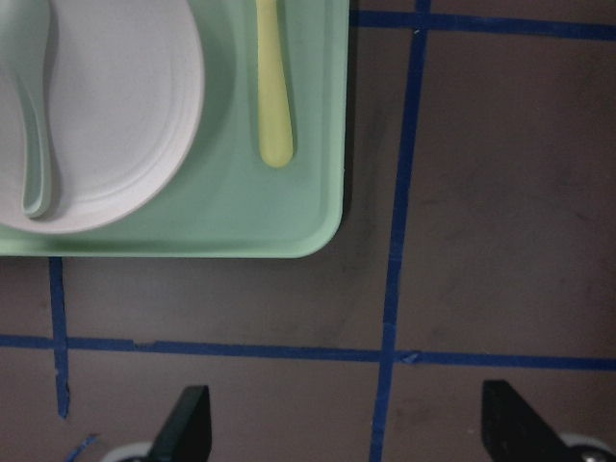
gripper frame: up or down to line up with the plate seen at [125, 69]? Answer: up
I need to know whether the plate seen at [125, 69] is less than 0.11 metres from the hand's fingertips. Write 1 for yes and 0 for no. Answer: 0
